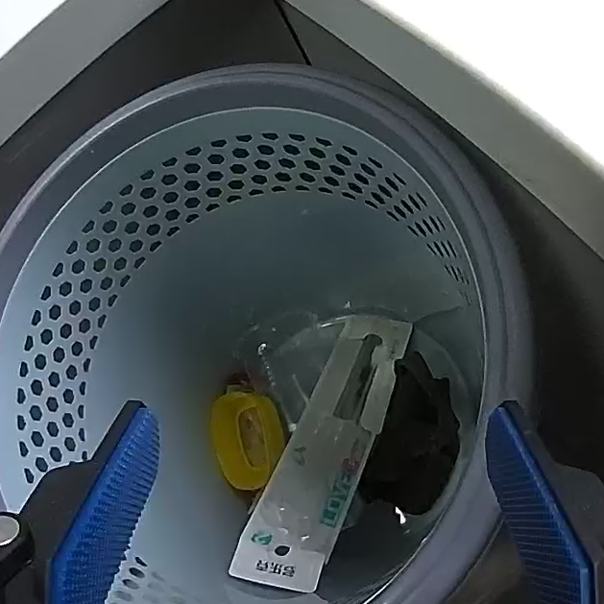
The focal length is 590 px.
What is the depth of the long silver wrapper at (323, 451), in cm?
38.8
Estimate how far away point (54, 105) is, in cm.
26.0
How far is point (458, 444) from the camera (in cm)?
37.9
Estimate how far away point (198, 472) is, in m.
0.406
